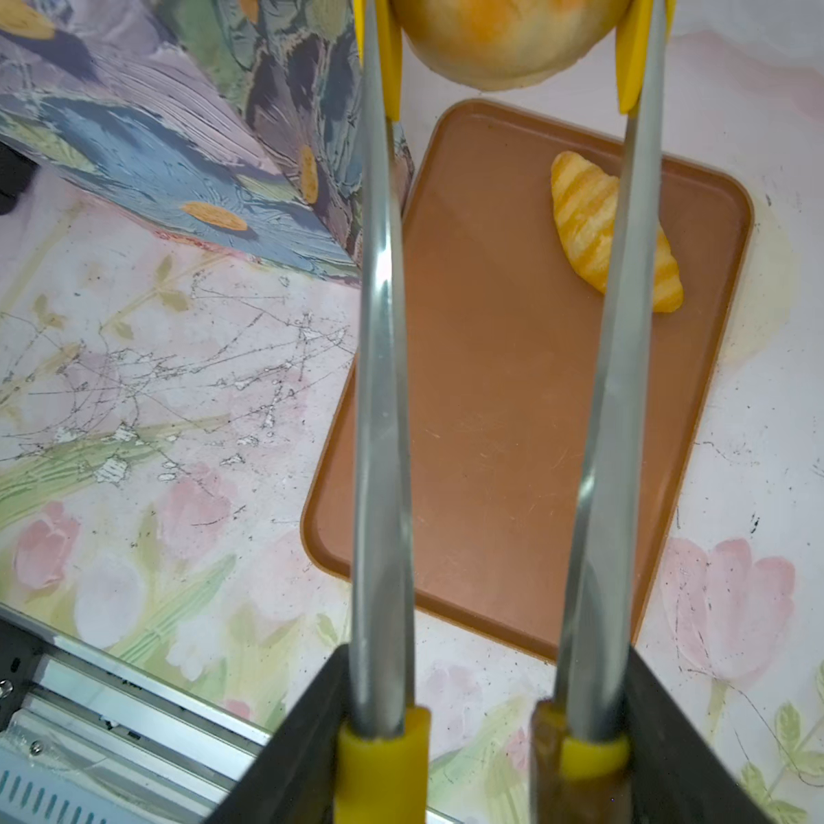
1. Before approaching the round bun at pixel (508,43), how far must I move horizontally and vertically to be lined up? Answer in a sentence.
For the TCP to aim directly at the round bun at pixel (508,43), the required in-plane correction is 0.2 in to the right and 4.2 in up.
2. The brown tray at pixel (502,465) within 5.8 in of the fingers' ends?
no
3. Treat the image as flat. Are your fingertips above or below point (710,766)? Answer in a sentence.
The fingertips appear above point (710,766) in the image.
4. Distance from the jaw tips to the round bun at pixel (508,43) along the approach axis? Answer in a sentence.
The approach-axis offset between the TCP and the round bun at pixel (508,43) is 2.0 in.
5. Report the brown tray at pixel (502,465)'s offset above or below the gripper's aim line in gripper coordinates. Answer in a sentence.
The TCP, moving up or down in the gripper's own frame to center on the brown tray at pixel (502,465), needs to go 4.6 in down.
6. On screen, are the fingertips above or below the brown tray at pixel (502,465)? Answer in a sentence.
The fingertips appear below the brown tray at pixel (502,465) in the image.
